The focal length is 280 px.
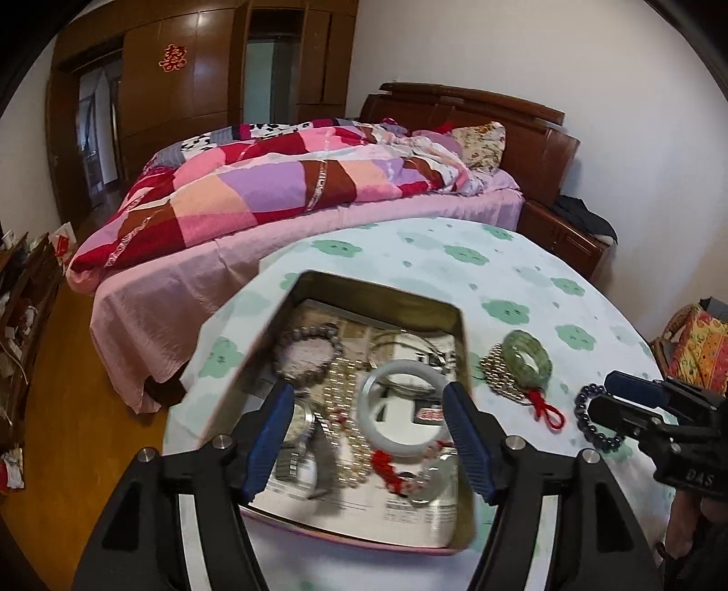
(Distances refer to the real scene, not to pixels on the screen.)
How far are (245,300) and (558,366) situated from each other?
1.119ft

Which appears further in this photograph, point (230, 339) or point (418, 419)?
point (230, 339)

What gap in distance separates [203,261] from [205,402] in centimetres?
54.5

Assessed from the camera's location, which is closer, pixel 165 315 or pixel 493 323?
pixel 493 323

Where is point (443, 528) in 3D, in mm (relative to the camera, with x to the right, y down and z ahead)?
(47, 133, 131)

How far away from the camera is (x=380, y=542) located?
124mm

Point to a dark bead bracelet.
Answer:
(587, 427)

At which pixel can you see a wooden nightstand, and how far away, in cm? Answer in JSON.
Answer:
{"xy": [564, 241], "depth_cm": 114.4}

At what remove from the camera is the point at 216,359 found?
0.21m

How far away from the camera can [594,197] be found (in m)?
1.15

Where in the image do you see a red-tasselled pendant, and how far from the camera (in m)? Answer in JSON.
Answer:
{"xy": [383, 463], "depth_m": 0.159}

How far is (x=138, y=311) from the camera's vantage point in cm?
53.6

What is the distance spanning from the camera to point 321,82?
2342 millimetres

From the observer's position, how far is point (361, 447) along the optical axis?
0.17 m

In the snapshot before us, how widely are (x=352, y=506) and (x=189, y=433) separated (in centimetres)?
13.0

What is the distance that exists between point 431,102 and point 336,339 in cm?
228.0

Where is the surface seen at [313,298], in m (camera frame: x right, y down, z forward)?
(-0.051, -0.014, 0.264)

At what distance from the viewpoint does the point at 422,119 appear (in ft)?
5.76

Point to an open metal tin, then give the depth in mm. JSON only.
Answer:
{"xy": [459, 318], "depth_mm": 232}

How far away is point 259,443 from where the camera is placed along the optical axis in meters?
0.08

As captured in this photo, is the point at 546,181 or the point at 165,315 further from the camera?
the point at 546,181

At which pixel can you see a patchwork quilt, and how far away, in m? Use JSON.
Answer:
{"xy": [281, 191], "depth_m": 0.714}

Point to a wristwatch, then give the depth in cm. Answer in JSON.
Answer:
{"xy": [298, 429], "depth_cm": 16.3}
